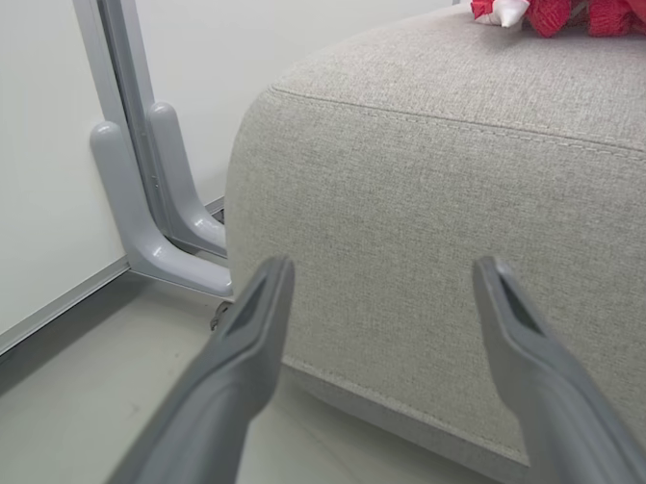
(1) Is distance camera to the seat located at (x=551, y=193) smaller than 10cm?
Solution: No.
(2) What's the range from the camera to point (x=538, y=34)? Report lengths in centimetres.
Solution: 31.4cm.
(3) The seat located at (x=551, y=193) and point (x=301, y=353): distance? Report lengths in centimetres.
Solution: 23.6cm.
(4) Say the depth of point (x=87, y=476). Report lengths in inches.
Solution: 18.3in.
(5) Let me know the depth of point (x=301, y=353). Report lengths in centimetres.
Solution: 38.5cm.
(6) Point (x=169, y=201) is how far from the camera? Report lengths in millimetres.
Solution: 655mm.
